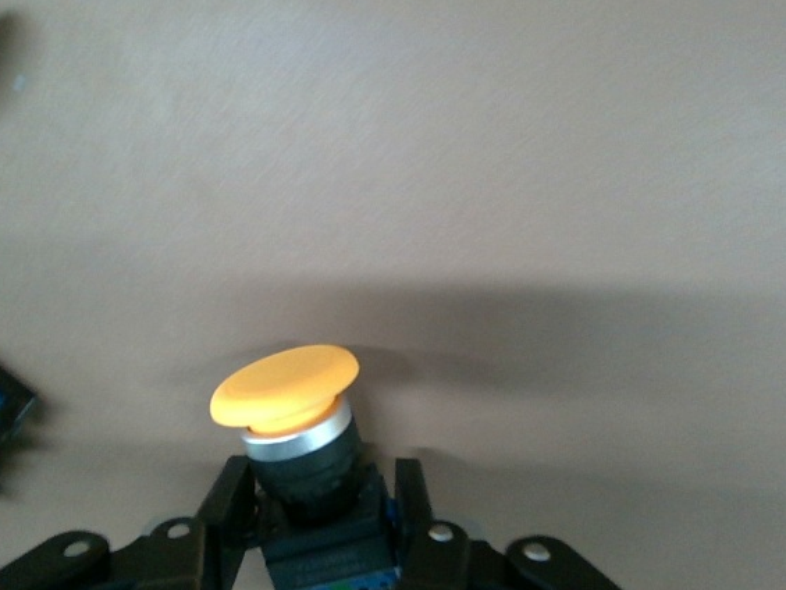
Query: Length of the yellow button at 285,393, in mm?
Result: 39 mm
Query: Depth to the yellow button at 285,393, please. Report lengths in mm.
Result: 134 mm
